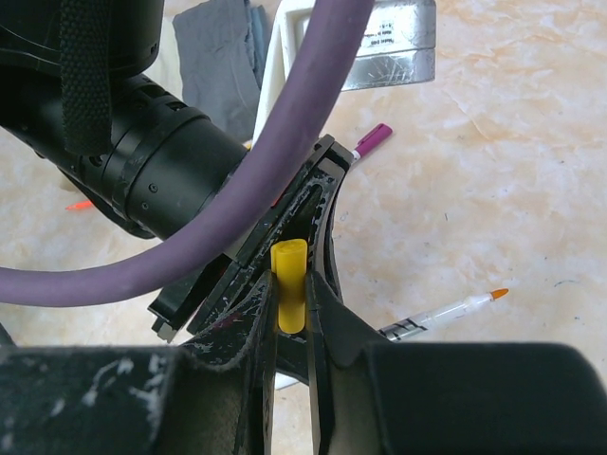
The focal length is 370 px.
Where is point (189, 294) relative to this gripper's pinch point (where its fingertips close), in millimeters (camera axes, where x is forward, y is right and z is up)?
(1, -42, -6)

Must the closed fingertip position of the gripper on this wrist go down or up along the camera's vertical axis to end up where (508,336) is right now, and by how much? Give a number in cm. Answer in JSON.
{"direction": "down", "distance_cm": 6.2}

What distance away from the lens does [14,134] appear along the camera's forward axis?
15.5 cm

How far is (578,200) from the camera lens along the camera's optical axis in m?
0.308

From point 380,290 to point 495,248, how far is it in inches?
4.01

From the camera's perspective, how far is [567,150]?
1.065ft

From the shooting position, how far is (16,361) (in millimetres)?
33

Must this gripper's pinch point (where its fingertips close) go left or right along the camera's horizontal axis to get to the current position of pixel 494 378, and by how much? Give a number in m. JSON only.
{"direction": "right", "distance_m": 0.021}

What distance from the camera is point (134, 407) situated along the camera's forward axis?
0.031 meters

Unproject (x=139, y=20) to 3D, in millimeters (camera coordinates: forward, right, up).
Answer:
(121, -54, 69)

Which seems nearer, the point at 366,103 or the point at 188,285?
the point at 188,285

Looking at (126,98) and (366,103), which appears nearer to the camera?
(126,98)

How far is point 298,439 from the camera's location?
29.5cm

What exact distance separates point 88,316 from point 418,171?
364 millimetres

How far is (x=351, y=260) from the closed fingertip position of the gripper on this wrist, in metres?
0.193

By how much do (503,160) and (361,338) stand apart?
317mm

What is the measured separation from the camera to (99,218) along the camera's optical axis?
425 mm

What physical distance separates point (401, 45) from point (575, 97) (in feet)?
1.084

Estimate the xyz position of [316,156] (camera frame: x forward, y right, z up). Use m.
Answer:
(0.137, 0.005, 0.027)

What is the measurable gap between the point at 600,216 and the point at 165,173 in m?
0.334

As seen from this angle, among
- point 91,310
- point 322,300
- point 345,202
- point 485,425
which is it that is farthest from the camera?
point 91,310

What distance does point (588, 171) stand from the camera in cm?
31.4

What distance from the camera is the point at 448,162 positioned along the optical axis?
0.347m

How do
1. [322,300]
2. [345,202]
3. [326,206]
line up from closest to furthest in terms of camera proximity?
[322,300] < [326,206] < [345,202]

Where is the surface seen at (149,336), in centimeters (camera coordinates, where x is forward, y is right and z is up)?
(35.8, -14.9, -10.3)

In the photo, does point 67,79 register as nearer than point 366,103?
Yes

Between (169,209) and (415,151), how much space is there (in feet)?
0.906
